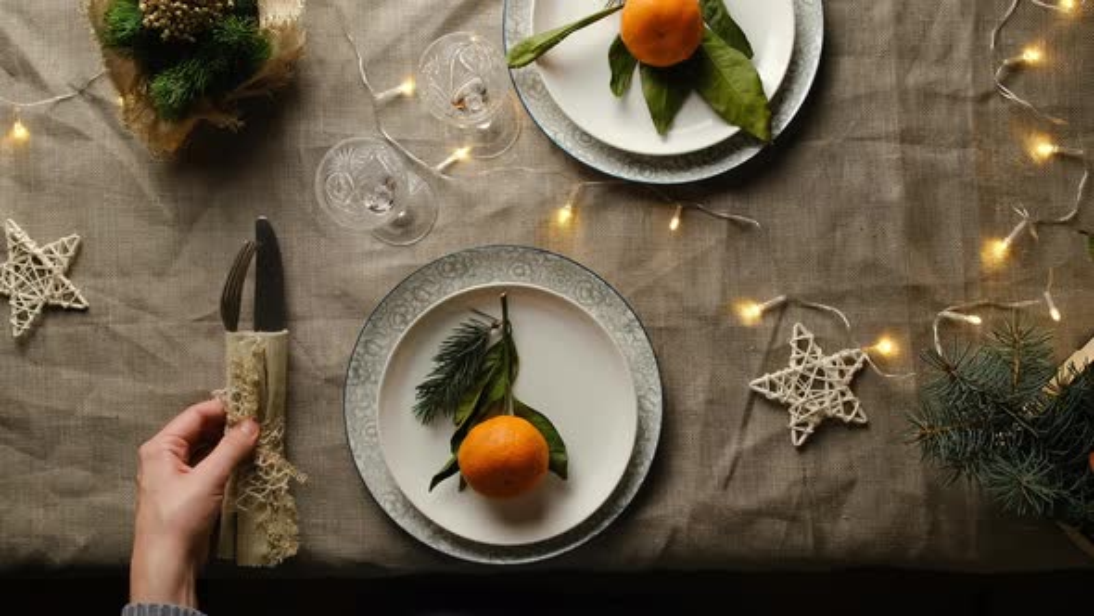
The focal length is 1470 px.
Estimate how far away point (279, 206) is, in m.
1.26
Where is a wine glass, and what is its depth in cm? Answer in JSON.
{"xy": [470, 91], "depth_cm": 126.2}
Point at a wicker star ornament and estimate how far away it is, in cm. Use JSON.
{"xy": [814, 385], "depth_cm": 124.7}
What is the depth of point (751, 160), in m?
1.25
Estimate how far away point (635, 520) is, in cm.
123.2
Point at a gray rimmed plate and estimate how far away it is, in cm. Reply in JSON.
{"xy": [395, 429], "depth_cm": 123.2}
